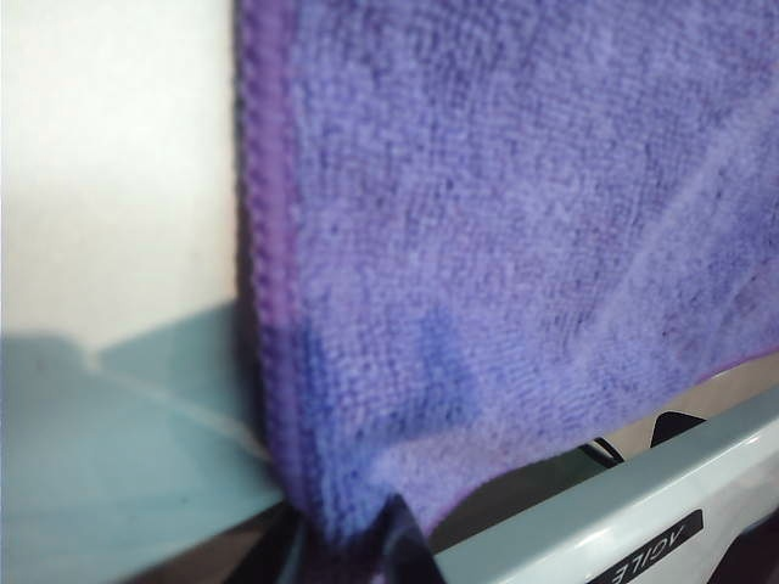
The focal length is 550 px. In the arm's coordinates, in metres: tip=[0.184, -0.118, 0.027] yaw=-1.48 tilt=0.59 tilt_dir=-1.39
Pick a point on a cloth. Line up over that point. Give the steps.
Cloth: at (511, 242)
Where the gripper would land: (345, 514)
Error right in the picture ≈ 0.036 m
Error up in the picture ≈ 0.042 m
Picture right, in the arm's axes = (cos(yaw), sin(yaw)) = (cos(-1.48), sin(-1.48)) = (0.091, -0.996)
Picture up, in the arm's axes = (-sin(yaw), cos(yaw)) = (0.996, 0.091)
Move = error right × picture right + error up × picture up = 0.036 × (0.091, -0.996) + 0.042 × (0.996, 0.091) = (0.045, -0.032) m
Target = tip + move = (0.184, -0.118) + (0.045, -0.032) = (0.229, -0.150) m
Distance to move = √(0.045² + (-0.032)²) = 0.055 m
Lined up already (within 0.02 m)? 0.055 ≥ 0.02, so no
